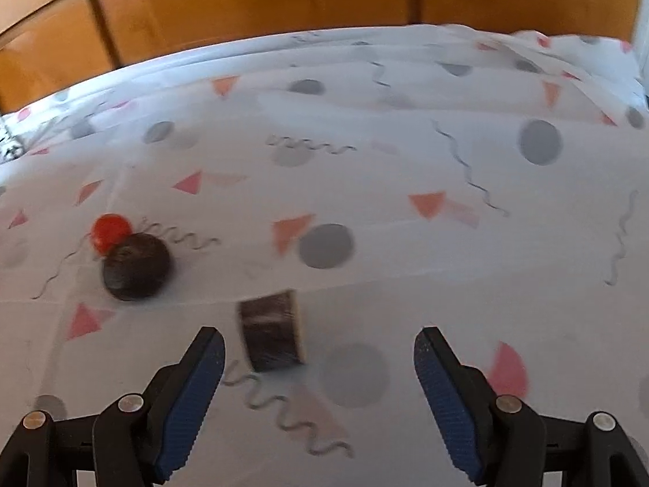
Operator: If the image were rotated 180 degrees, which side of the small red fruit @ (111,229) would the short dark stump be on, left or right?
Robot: left
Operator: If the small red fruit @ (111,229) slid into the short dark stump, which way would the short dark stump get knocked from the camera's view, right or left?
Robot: right
